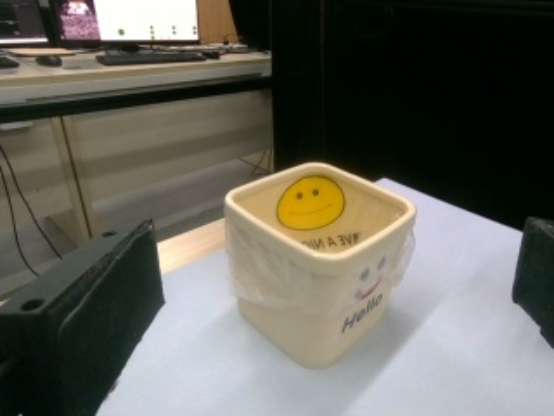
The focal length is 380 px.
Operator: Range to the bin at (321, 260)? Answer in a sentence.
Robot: The bin at (321, 260) is at a depth of 302 millimetres.
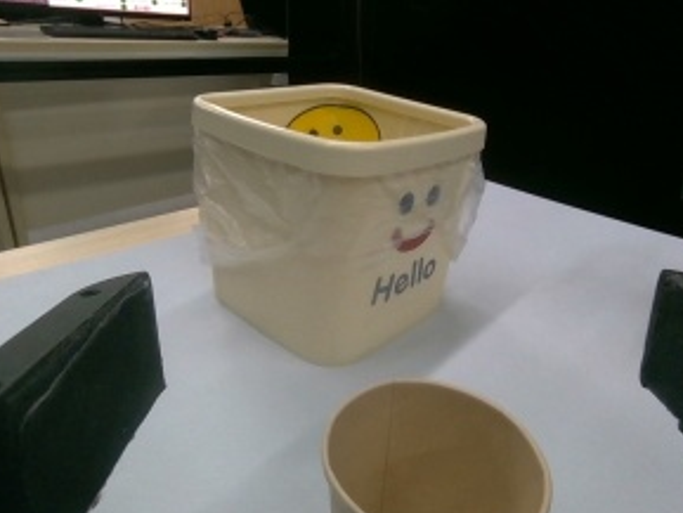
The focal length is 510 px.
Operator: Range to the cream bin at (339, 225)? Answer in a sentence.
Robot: The cream bin at (339, 225) is at a depth of 280 millimetres.
